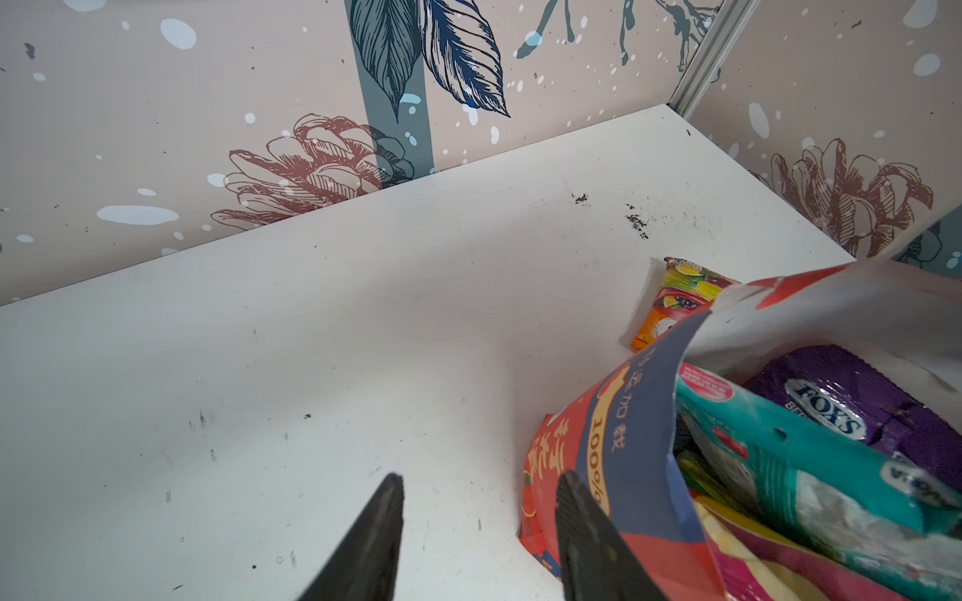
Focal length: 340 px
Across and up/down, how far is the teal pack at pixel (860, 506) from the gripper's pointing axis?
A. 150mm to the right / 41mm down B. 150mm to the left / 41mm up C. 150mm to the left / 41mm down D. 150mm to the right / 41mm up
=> A
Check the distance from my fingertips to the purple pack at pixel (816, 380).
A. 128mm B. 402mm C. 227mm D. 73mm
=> C
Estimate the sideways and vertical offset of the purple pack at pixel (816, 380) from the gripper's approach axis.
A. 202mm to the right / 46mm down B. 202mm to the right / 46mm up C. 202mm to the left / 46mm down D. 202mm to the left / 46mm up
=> A
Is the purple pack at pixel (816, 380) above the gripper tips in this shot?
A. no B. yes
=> B
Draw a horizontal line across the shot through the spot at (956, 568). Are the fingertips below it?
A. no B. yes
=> A
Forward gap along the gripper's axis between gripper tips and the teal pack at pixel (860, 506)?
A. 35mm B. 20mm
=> B
